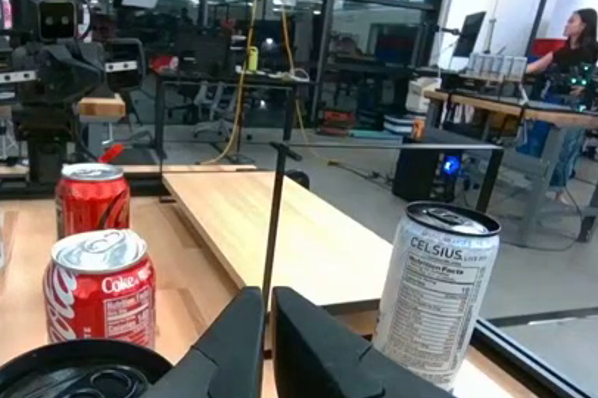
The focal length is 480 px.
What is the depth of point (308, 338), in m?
0.08
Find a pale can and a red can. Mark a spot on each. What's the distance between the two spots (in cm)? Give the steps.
Pale can: at (447, 235), depth ~ 26.0 cm
Red can: at (100, 270), depth ~ 25.7 cm
Offset across the image ~ 18.8 cm
Depth offset = 26.0 - 25.7 = 0.3 cm
Distance = sqrt(offset across the image**2 + depth offset**2) = sqrt(18.8**2 + 0.3**2) = 18.8 cm
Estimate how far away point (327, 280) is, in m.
0.43
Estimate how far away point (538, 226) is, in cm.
323.9
